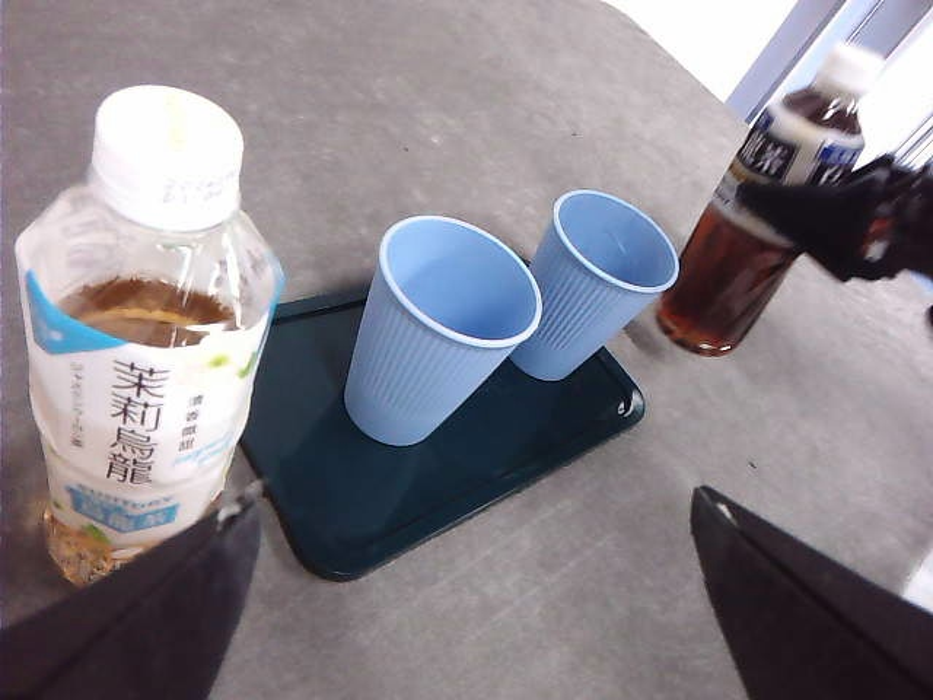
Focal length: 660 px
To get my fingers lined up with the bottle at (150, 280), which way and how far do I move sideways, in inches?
Roughly 3.1 inches to the left for the bottle at (150, 280).
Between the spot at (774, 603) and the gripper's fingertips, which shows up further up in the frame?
In the frame, the gripper's fingertips appear further up.
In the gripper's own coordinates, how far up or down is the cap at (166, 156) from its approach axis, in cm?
For the arm to point straight at the cap at (166, 156), its up/down shift in the tool frame is 6.0 centimetres up.
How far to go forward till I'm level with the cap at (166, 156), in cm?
4.2 centimetres ahead.
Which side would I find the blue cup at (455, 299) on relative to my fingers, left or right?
Left, judging by the image.
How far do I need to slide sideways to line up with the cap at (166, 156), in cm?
6.7 centimetres to the left, roughly.
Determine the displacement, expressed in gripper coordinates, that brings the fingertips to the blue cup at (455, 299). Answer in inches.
The TCP reaches the blue cup at (455, 299) after a tool-frame translation of 0.5 inches to the left, 1.2 inches down and 9.8 inches forward.
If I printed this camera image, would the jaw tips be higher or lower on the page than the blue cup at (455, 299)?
In the camera image, the jaw tips appear lower than the blue cup at (455, 299).
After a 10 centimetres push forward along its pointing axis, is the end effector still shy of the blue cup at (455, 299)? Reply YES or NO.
YES
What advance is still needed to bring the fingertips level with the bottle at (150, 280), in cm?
About 4.9 centimetres.
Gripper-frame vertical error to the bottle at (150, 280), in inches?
The up/down move of the end effector in its own frame that lines it up with the bottle at (150, 280) is 1.2 inches up.
